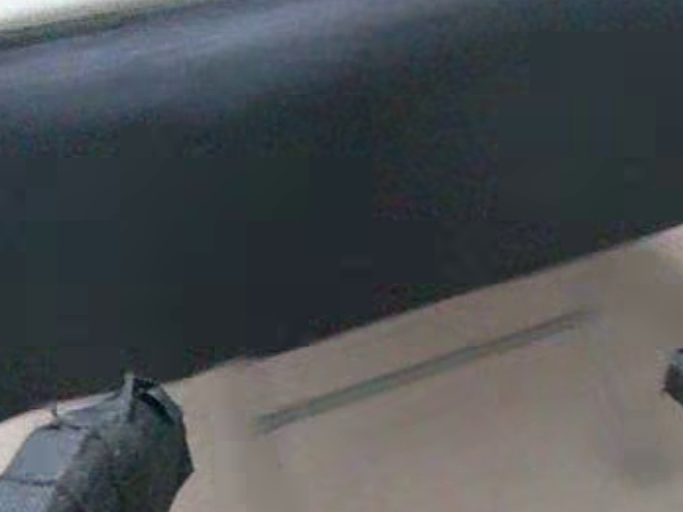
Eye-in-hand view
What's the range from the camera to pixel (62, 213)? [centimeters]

21.2

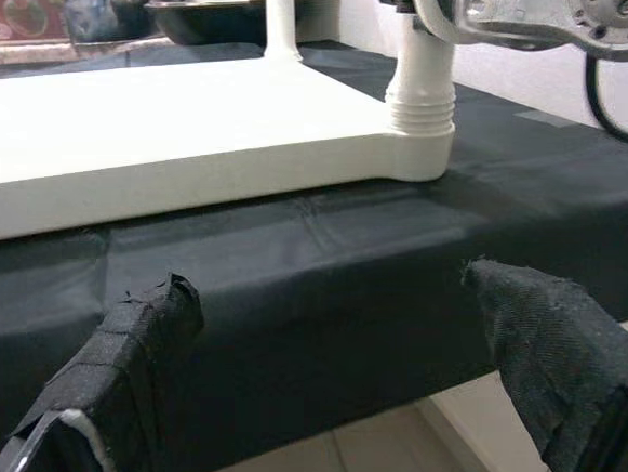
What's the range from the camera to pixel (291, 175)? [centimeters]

29.5

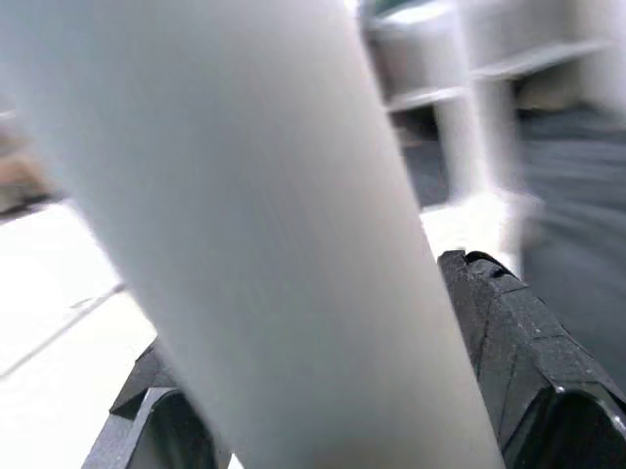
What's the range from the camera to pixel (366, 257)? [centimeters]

5.2

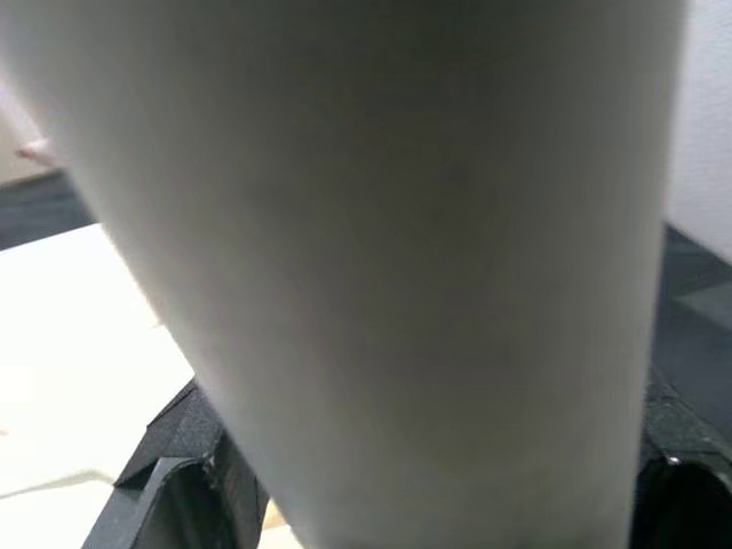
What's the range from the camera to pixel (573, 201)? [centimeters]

4.6

